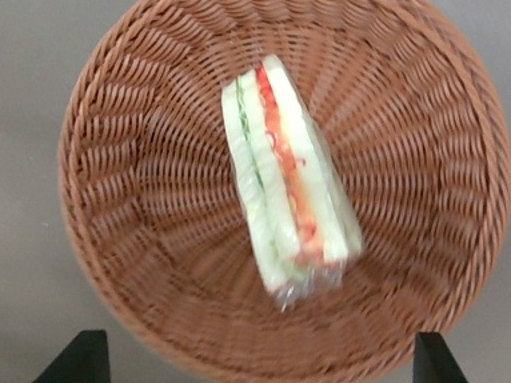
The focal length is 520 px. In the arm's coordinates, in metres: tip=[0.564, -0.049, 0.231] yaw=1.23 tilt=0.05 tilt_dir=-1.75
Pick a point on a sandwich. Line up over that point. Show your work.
Sandwich: pixel (284, 182)
Where the gripper would land: (288, 240)
Gap right in the image ≈ -0.003 m
Gap up in the image ≈ 0.026 m
Image right, in the arm's axes = (cos(yaw), sin(yaw)) = (cos(1.23), sin(1.23)) = (0.334, 0.942)
Image up, in the arm's axes = (-sin(yaw), cos(yaw)) = (-0.942, 0.334)
Move = gap right × image right + gap up × image up = -0.003 × (0.334, 0.942) + 0.026 × (-0.942, 0.334) = (-0.025, 0.006) m
Target = tip + move = (0.564, -0.049) + (-0.025, 0.006) = (0.539, -0.043) m
Distance to move = √((-0.025)² + 0.006²) = 0.026 m
Lined up before moving (within 0.02 m)? 0.026 ≥ 0.02, so no
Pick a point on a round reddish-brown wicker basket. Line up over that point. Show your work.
Round reddish-brown wicker basket: pixel (128, 234)
Where the gripper would land: (288, 240)
Gap right in the image ≈ -0.123 m
Gap up in the image ≈ -0.027 m
Image right, in the arm's axes = (cos(yaw), sin(yaw)) = (cos(1.23), sin(1.23)) = (0.334, 0.942)
Image up, in the arm's axes = (-sin(yaw), cos(yaw)) = (-0.942, 0.334)
Move = gap right × image right + gap up × image up = -0.123 × (0.334, 0.942) + (-0.027) × (-0.942, 0.334) = (-0.016, -0.125) m
Target = tip + move = (0.564, -0.049) + (-0.016, -0.125) = (0.548, -0.174) m
Distance to move = √((-0.016)² + (-0.125)²) = 0.126 m
Lined up before moving (within 0.02 m)? 0.126 ≥ 0.02, so no
